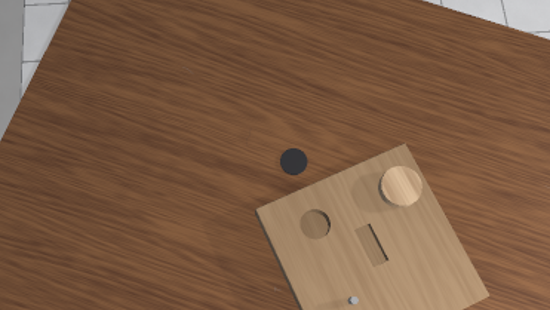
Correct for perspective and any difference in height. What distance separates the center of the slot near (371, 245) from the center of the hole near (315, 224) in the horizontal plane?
Approximately 46 mm
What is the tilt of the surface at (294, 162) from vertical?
Approximately 90 deg
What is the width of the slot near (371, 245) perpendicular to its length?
Approximately 14 mm
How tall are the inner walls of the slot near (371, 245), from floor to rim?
Approximately 6 mm
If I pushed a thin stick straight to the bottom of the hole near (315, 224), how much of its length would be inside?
Approximately 12 mm
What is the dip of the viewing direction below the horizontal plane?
Approximately 71 deg
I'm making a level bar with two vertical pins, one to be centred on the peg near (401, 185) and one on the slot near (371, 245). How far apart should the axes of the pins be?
Approximately 51 mm
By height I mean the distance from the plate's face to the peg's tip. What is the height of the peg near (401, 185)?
Approximately 10 mm
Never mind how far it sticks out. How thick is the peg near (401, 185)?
Approximately 32 mm
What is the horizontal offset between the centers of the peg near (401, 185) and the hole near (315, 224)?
Approximately 73 mm
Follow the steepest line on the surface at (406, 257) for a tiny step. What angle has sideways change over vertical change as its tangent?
Approximately 90 deg
